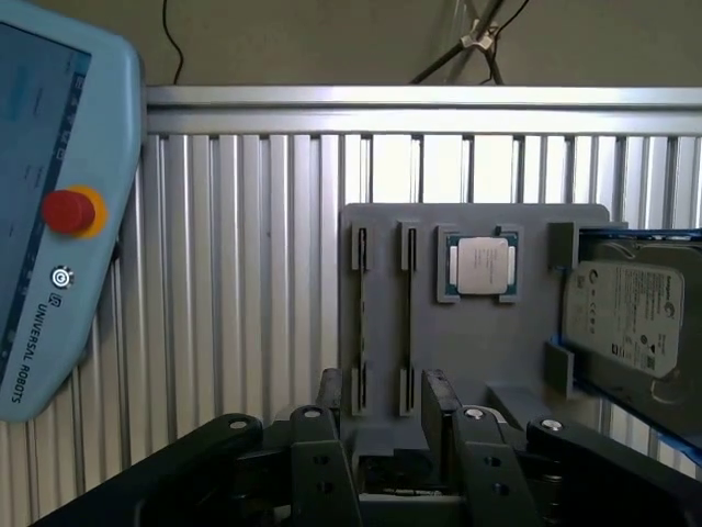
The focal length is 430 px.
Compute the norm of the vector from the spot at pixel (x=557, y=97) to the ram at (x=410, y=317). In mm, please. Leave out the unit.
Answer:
207
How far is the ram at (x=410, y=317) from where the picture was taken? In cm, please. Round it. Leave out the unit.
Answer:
33
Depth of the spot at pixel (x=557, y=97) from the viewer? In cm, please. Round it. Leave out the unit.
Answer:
33
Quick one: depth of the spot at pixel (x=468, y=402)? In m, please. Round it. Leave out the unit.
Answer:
0.34
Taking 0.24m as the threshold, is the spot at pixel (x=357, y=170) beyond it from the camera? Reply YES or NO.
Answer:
YES
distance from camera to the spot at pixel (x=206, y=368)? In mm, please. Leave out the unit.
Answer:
352
